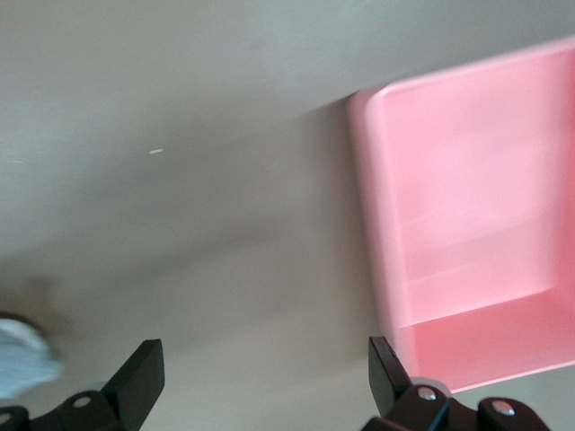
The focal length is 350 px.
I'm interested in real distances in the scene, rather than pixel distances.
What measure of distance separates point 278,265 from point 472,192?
232 mm

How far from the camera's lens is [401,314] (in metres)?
0.445

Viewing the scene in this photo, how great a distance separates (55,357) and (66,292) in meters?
0.100

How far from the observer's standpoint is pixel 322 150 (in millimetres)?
353

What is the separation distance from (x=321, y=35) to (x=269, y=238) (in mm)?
208

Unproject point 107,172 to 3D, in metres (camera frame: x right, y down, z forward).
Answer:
(-0.181, -0.044, 0.343)

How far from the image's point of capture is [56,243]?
0.367 m

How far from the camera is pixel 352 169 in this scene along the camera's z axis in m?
0.364

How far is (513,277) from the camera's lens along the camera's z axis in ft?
1.436

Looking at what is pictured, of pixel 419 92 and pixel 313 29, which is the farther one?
pixel 419 92

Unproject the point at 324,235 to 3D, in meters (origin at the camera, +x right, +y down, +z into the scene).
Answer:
(0.039, 0.021, 0.390)

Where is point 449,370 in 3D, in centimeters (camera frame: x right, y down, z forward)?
(17.9, 17.2, 38.5)

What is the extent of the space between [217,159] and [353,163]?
0.455 ft

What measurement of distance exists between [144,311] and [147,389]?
30.4 centimetres

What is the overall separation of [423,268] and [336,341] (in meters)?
0.145

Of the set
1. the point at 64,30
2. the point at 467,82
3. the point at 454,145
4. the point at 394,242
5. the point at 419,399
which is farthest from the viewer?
the point at 394,242

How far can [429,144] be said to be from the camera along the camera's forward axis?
1.184 ft

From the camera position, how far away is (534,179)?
1.269ft

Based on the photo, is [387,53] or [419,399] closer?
[419,399]

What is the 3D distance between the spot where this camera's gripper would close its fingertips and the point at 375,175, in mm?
185

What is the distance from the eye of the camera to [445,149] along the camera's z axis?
14.37 inches

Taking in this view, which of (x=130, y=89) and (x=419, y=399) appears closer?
(x=419, y=399)

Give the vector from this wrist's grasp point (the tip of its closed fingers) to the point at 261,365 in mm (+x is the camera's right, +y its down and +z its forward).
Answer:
(-26, 135, 292)

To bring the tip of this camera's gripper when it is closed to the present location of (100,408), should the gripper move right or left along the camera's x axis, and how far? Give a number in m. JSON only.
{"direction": "left", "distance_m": 0.044}

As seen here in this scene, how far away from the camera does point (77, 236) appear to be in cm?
36.6

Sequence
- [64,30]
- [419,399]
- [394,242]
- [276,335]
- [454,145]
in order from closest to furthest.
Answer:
[419,399]
[64,30]
[454,145]
[394,242]
[276,335]

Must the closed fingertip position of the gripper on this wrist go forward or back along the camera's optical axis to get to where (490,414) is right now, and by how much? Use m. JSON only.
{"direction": "back", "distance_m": 0.071}
